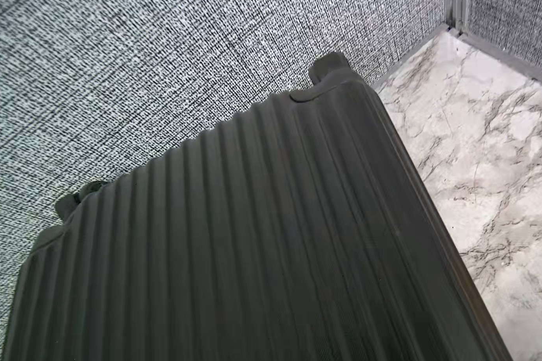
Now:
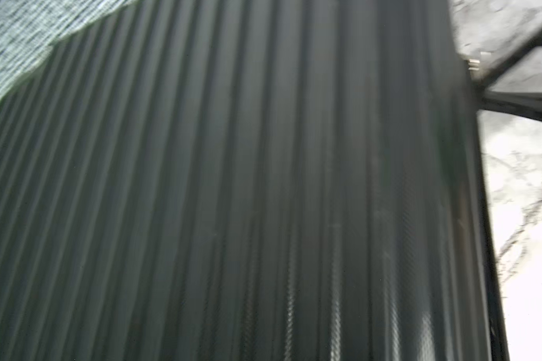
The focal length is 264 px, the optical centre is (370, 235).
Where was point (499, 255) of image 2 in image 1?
hidden
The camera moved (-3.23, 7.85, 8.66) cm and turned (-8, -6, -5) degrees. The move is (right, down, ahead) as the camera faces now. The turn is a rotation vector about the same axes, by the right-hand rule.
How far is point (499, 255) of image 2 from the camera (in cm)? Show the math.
Same point in image 1: hidden, so can't triangulate
Depth by eye: about 25.9 cm
